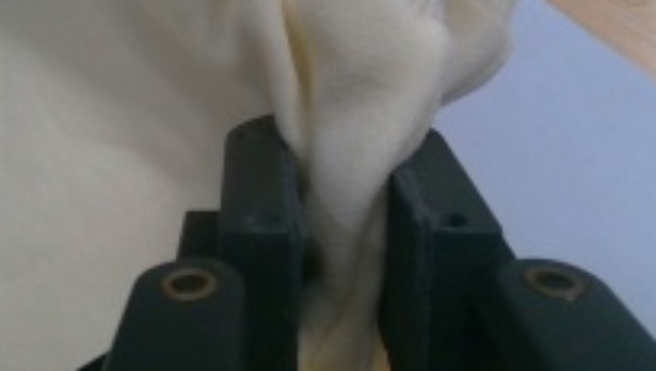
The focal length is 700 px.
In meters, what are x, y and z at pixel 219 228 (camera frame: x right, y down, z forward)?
(-0.012, 0.005, 0.077)

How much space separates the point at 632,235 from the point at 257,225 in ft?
0.62

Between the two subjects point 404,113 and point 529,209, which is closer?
point 404,113

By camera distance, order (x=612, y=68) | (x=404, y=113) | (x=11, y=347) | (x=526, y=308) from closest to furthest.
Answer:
(x=526, y=308) < (x=404, y=113) < (x=11, y=347) < (x=612, y=68)

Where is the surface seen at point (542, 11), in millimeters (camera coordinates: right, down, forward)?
(81, -67, 269)

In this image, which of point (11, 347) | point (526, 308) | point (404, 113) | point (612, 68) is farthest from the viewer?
point (612, 68)

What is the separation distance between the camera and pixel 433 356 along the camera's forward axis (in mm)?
82

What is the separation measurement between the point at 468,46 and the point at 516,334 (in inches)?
1.75

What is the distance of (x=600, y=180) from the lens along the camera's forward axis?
24.1cm

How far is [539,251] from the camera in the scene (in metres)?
0.23

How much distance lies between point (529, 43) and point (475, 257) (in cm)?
20.1

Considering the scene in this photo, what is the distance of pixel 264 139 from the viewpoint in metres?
0.10

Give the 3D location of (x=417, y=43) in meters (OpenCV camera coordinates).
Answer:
(0.011, -0.018, 0.089)

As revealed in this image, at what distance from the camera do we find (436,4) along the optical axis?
0.09 meters

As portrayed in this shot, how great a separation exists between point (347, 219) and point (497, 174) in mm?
154

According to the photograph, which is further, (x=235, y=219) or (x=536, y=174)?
(x=536, y=174)

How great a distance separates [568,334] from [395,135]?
3.5 centimetres

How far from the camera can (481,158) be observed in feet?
0.79

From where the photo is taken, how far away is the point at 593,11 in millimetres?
300

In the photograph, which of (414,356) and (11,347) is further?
(11,347)

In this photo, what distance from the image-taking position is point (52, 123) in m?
0.15

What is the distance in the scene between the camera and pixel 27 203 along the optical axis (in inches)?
6.20
